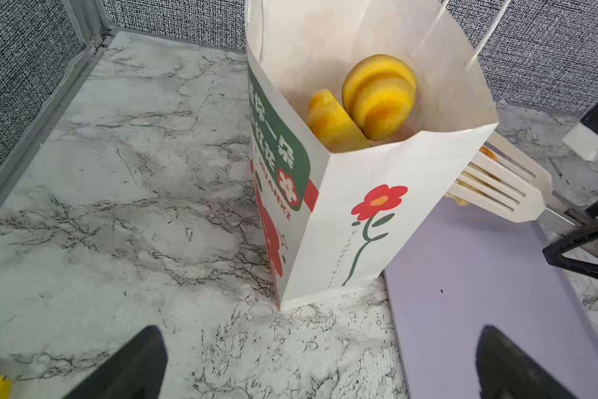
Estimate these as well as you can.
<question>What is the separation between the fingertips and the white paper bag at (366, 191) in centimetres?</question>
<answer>10.2</answer>
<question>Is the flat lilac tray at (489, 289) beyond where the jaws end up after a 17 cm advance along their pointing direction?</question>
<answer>Yes</answer>
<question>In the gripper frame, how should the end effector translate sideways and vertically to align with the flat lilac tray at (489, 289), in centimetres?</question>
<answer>22.6 right, 23.4 down</answer>
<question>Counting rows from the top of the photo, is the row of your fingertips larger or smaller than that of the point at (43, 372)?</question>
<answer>Smaller</answer>
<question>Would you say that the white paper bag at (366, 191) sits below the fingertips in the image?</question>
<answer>No</answer>
